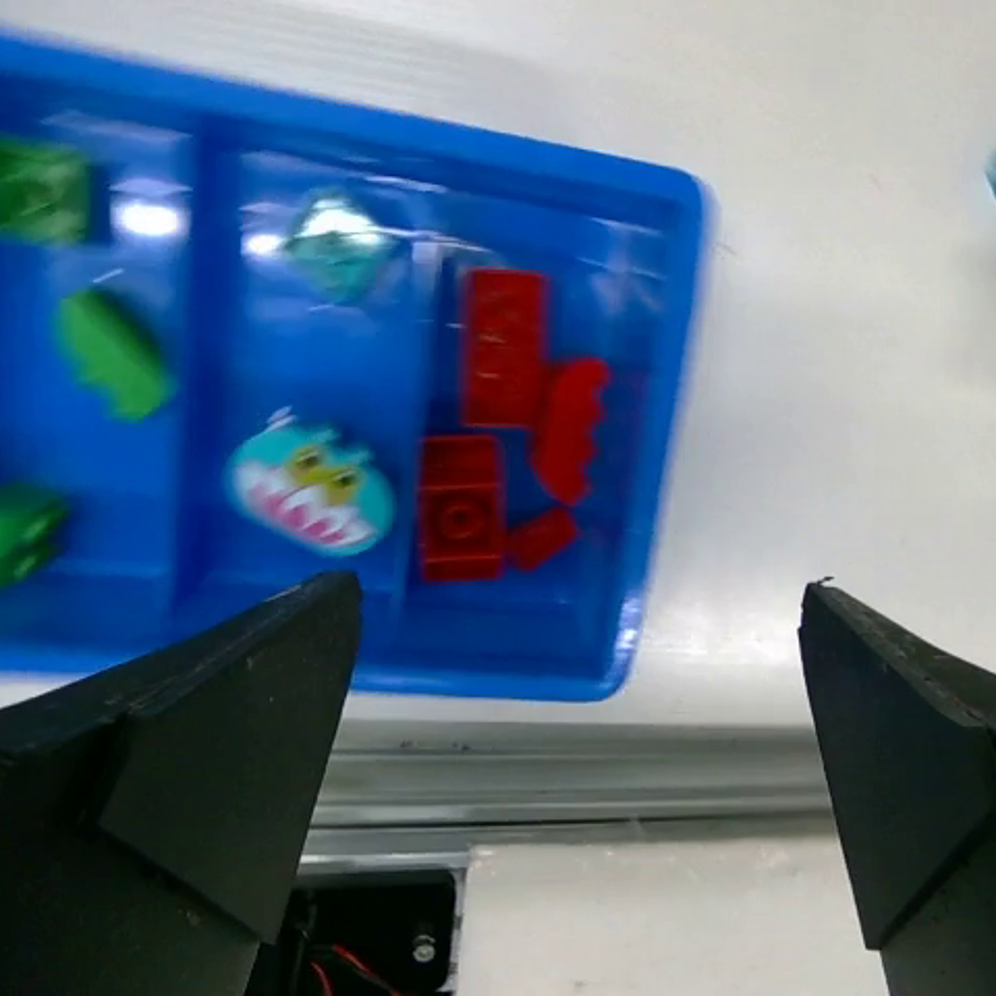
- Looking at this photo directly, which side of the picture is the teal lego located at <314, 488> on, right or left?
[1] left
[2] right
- 1
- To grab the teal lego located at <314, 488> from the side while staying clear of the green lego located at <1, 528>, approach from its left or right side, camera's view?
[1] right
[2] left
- 1
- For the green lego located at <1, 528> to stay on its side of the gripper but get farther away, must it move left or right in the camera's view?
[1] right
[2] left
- 2
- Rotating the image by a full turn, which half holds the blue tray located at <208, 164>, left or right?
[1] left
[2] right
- 1
